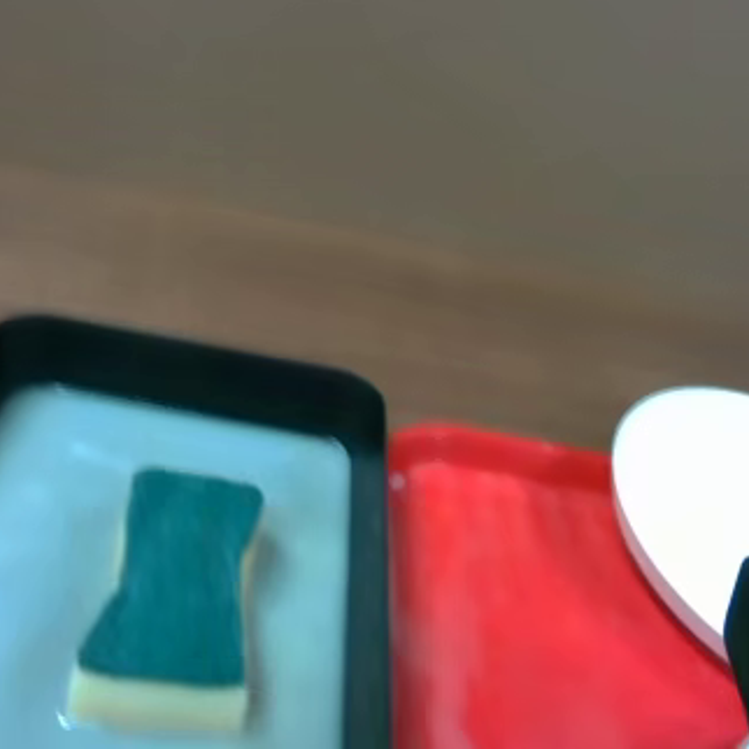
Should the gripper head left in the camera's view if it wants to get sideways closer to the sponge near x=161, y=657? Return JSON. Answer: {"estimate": "yes"}
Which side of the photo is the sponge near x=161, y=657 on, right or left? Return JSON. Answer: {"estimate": "left"}
